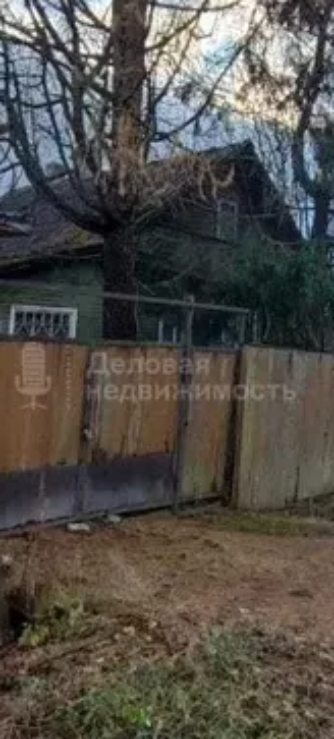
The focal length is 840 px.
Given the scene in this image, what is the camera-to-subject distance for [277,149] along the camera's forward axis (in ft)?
47.3

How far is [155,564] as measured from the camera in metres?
5.77

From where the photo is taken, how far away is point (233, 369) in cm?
814

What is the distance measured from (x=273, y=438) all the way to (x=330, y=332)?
4.78 meters

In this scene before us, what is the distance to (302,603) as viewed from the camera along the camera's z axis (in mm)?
5045

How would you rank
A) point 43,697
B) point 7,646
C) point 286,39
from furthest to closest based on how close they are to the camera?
1. point 286,39
2. point 7,646
3. point 43,697

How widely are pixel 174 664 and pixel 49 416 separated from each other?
118 inches

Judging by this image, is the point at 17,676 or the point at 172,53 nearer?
the point at 17,676

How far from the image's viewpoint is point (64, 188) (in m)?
11.7

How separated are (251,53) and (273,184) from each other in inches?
177

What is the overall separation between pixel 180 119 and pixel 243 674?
7080 millimetres

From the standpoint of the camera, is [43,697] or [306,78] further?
[306,78]

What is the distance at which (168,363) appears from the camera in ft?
24.3

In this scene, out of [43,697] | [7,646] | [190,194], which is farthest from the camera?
[190,194]

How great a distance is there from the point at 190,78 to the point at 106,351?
3938 mm

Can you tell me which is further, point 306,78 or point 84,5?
point 306,78

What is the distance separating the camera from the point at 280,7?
11593 millimetres

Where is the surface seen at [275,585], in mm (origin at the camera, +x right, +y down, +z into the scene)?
(714, 1418, 5485)

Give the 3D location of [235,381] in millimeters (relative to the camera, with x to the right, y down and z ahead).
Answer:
(665, 121, 8174)

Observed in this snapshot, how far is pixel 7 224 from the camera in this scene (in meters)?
5.31

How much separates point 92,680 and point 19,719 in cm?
41

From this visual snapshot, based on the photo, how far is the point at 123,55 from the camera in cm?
873

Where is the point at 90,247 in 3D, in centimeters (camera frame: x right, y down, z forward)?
(-125, -200, 1367)
